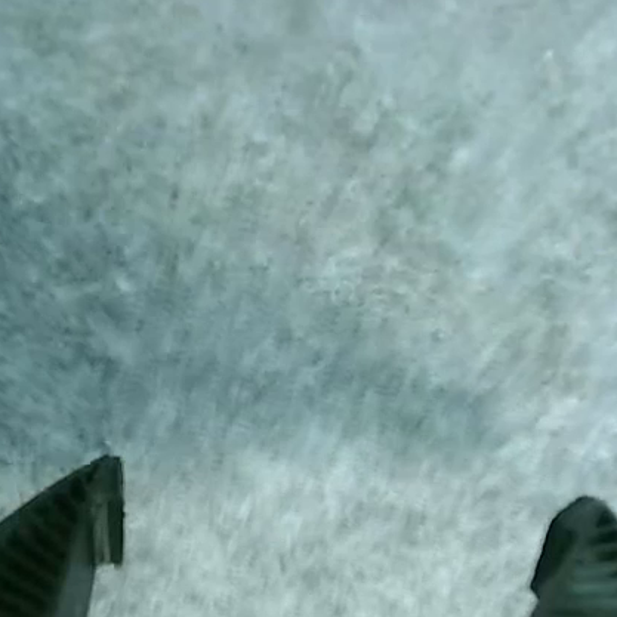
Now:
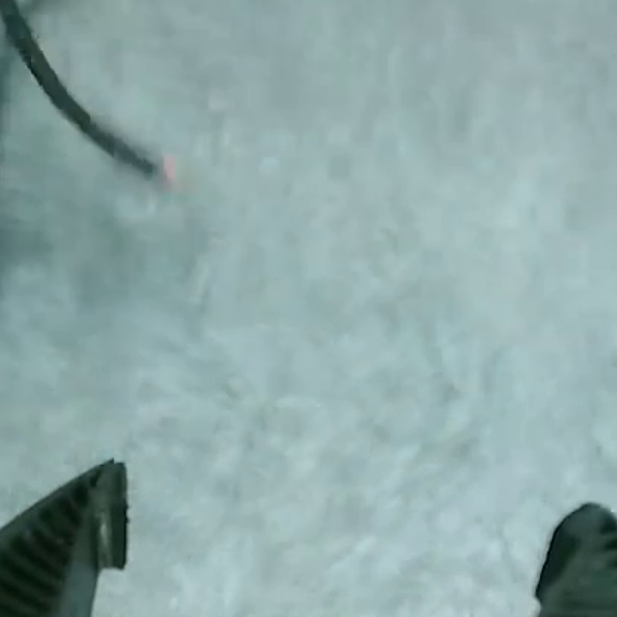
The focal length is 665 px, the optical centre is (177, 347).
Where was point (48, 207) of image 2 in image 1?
out of view
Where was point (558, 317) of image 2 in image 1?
out of view
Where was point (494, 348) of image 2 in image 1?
out of view
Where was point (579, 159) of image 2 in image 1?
out of view
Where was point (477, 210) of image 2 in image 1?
out of view
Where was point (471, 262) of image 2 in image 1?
out of view
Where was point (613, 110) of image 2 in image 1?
out of view
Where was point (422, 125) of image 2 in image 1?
out of view
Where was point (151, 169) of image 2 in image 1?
out of view
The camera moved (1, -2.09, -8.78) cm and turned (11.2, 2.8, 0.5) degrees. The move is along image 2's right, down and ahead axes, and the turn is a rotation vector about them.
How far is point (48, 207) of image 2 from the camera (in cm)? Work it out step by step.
In image 1: out of view, so can't triangulate
Depth by eye ≈ 20.1 cm
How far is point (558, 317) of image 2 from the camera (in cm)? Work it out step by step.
In image 1: out of view, so can't triangulate
Depth by eye ≈ 21.8 cm
